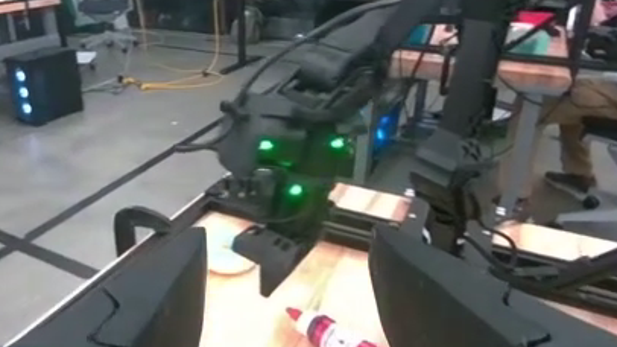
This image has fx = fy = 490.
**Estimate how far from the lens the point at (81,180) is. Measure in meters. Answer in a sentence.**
The depth is 2.83 meters.

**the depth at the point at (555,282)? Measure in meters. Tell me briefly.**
About 0.66 meters.

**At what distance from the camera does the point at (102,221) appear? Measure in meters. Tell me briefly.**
Depth: 2.44 meters.

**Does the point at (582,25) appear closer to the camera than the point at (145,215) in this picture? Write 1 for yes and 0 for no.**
0

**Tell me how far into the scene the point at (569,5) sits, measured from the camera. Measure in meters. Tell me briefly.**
Estimated at 2.02 meters.

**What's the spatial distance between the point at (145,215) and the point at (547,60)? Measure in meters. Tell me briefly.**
Roughly 1.65 meters in a straight line.

